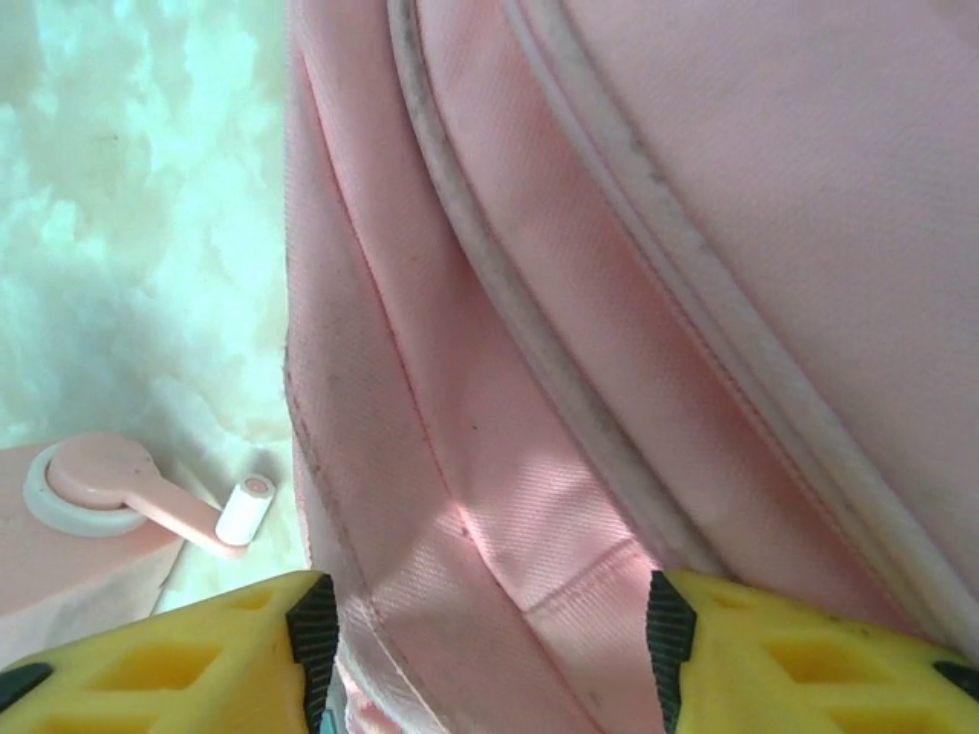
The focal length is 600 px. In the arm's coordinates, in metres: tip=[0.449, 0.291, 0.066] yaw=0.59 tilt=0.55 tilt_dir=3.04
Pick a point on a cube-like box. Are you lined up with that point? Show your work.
Cube-like box: at (84, 558)
Going straight down, the gripper lands at: (522, 570)
Offset right in the picture ≈ -0.140 m
Offset up in the picture ≈ -0.026 m
Picture right, in the arm's axes = (cos(yaw), sin(yaw)) = (cos(0.59), sin(0.59)) = (0.831, 0.556)
Picture up, in the arm's axes = (-sin(yaw), cos(yaw)) = (-0.556, 0.831)
Move = offset right × picture right + offset up × picture up = -0.140 × (0.831, 0.556) + (-0.026) × (-0.556, 0.831) = (-0.102, -0.099) m
Goal = tip + move = (0.449, 0.291) + (-0.102, -0.099) = (0.347, 0.192) m
Distance to move = √((-0.102)² + (-0.099)²) = 0.142 m
Lined up (within 0.02 m)? 0.142 ≥ 0.02, so no
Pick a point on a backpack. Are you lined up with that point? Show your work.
Backpack: at (643, 230)
Going straight down, the gripper lands at: (522, 570)
Offset right in the picture ≈ 0.021 m
Offset up in the picture ≈ 0.055 m
Picture right, in the arm's axes = (cos(yaw), sin(yaw)) = (cos(0.59), sin(0.59)) = (0.831, 0.556)
Picture up, in the arm's axes = (-sin(yaw), cos(yaw)) = (-0.556, 0.831)
Move = offset right × picture right + offset up × picture up = 0.021 × (0.831, 0.556) + 0.055 × (-0.556, 0.831) = (-0.013, 0.057) m
Goal = tip + move = (0.449, 0.291) + (-0.013, 0.057) = (0.436, 0.348) m
Distance to move = √((-0.013)² + 0.057²) = 0.058 m
Lined up (within 0.02 m)? 0.058 ≥ 0.02, so no
